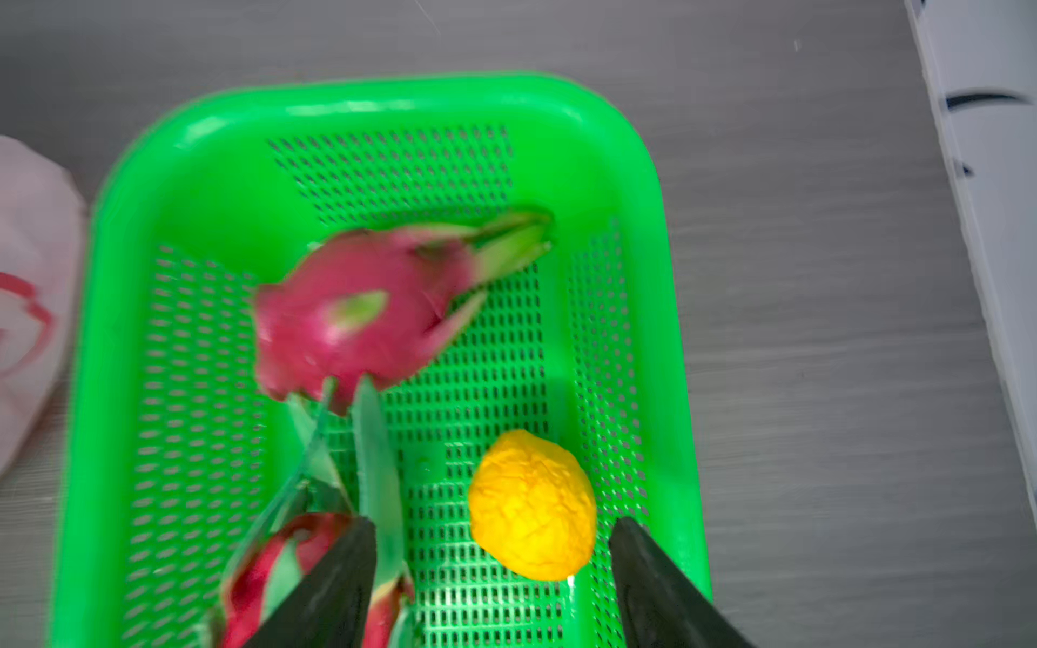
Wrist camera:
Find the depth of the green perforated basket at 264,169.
About 20.5 centimetres.
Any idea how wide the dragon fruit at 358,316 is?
7.7 centimetres
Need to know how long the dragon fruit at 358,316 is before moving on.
About 16.9 centimetres.
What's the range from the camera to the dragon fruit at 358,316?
The dragon fruit at 358,316 sits about 17.2 centimetres away.
